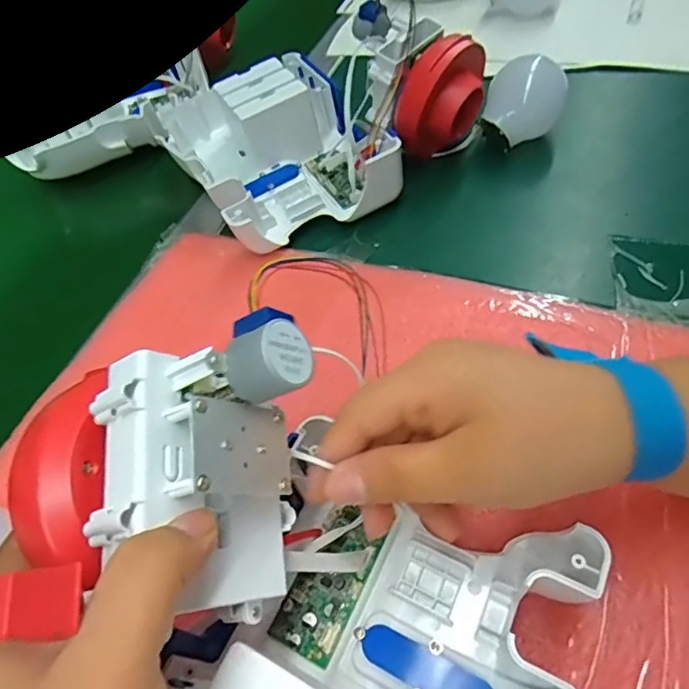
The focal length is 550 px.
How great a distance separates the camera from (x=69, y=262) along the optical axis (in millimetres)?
550

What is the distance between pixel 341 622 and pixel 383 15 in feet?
1.349

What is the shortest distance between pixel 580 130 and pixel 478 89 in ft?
0.370

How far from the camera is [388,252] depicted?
40.6 centimetres

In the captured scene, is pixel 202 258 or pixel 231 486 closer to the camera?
pixel 231 486

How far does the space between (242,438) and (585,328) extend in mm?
226

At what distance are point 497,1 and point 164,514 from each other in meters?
0.612

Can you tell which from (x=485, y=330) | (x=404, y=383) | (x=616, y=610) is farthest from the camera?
(x=485, y=330)

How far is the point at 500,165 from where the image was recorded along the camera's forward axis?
0.447 m

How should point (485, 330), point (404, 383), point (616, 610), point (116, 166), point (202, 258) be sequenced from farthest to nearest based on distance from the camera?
point (116, 166) > point (202, 258) > point (485, 330) > point (616, 610) > point (404, 383)

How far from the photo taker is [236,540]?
18.3 cm

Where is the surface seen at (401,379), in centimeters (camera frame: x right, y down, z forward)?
(2.0, 1.3, 19.6)

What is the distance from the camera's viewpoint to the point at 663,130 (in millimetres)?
467

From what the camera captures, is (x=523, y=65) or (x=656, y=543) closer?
(x=656, y=543)

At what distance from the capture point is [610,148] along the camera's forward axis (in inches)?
18.27

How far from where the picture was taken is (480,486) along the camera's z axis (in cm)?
18.1

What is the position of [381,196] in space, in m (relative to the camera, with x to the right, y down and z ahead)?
(0.028, -0.111, 0.407)

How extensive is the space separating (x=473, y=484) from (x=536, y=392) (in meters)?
0.038

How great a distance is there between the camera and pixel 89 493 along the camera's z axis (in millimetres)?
177

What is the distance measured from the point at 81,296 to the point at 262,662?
468 millimetres

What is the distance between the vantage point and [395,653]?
21.8 centimetres

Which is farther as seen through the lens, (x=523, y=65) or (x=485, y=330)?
(x=523, y=65)

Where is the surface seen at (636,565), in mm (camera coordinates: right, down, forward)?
(128, 97, 240)
